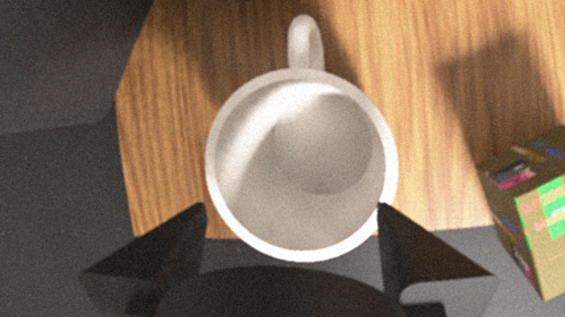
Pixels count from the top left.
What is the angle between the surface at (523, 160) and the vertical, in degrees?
0
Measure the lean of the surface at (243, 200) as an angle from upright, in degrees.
2
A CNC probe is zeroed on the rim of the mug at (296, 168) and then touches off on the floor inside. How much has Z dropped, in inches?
3.0
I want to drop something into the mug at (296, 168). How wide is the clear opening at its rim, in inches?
3.0
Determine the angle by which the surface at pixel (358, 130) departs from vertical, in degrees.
90
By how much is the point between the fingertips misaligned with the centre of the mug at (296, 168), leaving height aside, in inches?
0.4
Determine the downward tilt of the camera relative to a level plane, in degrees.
73
